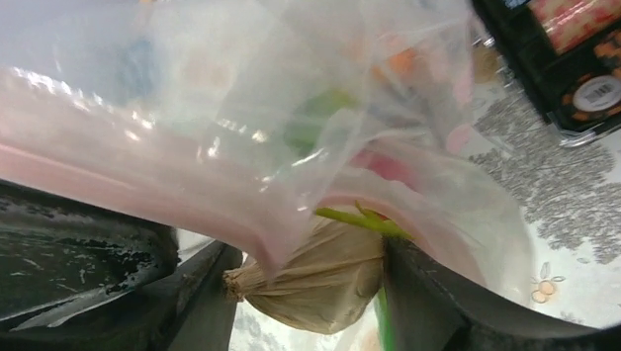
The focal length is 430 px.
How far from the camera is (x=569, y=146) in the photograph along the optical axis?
0.930 feet

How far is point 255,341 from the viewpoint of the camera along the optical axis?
1.352 feet

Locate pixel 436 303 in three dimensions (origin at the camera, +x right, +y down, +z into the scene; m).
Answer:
(0.025, 0.025, 0.084)

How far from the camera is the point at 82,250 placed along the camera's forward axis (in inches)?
3.19

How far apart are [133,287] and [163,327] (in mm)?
19

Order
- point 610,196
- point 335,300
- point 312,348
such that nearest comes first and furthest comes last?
point 335,300, point 610,196, point 312,348

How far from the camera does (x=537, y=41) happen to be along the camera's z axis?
276 mm

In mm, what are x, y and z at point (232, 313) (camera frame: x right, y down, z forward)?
(-25, 45, 136)

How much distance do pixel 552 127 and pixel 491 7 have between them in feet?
0.298

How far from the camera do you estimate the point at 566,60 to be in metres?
0.269

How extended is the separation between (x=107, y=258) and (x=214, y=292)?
0.110 ft

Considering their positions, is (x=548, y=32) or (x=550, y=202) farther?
(x=550, y=202)

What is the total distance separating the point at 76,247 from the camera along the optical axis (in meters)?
0.080

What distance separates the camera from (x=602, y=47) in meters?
0.245

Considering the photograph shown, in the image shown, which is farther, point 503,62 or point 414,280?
point 503,62

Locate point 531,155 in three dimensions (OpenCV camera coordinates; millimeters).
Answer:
(153, -14, 295)

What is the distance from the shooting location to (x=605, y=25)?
252mm

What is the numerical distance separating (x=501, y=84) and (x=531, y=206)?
90 millimetres

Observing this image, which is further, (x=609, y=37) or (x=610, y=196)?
(x=610, y=196)

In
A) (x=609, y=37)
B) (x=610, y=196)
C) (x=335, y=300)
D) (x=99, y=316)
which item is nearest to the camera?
(x=99, y=316)

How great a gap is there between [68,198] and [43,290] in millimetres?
21

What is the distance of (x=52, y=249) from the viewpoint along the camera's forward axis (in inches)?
3.12
